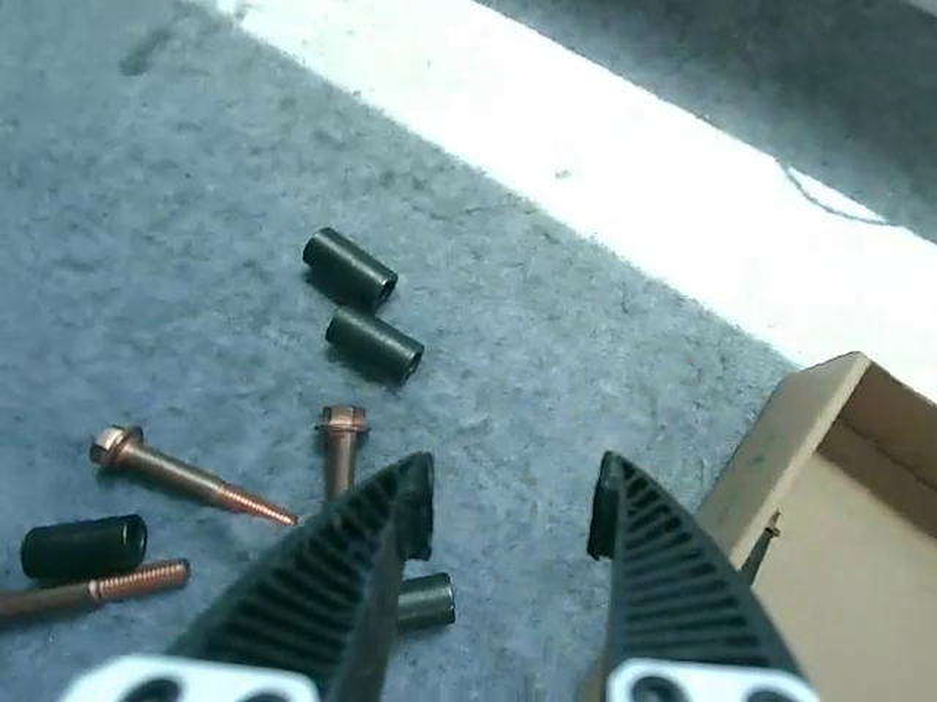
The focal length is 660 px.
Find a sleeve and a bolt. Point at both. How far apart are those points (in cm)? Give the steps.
Sleeve: at (423, 600), depth ≈ 22.8 cm
Bolt: at (341, 445), depth ≈ 24.1 cm
Gap across the image ≈ 6.0 cm
Depth gap = 24.1 − 22.8 = 1.3 cm
Straight-line distance = √(gap across the image² + depth gap²) = √(6.0² + 1.3²) = 6.1 cm
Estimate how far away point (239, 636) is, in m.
0.081
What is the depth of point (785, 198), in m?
0.293
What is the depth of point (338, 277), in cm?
25.7
